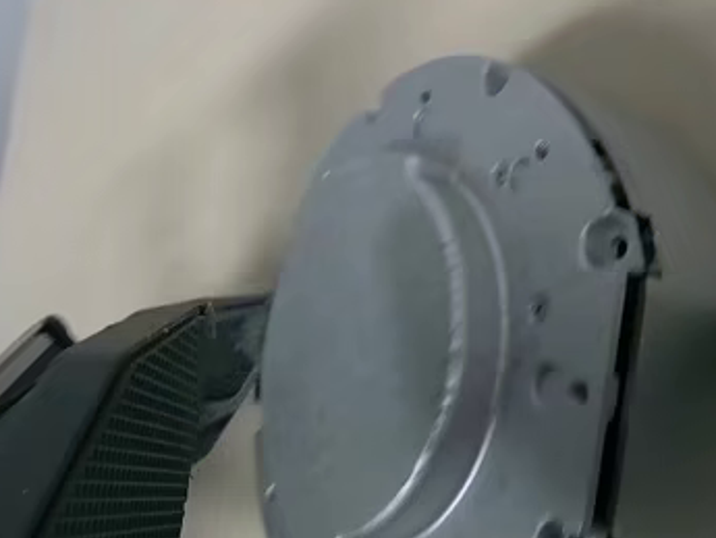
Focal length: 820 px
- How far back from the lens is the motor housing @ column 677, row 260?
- about 3.6 in
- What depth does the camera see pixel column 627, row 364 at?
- about 3.4 in
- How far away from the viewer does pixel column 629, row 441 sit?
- about 3.3 in
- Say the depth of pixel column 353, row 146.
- about 5.2 in
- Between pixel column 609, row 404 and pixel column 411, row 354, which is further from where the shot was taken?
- pixel column 411, row 354
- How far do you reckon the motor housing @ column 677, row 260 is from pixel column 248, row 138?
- about 7.2 in
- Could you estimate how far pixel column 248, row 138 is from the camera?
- about 10.1 in
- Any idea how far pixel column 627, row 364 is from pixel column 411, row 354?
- about 1.2 in
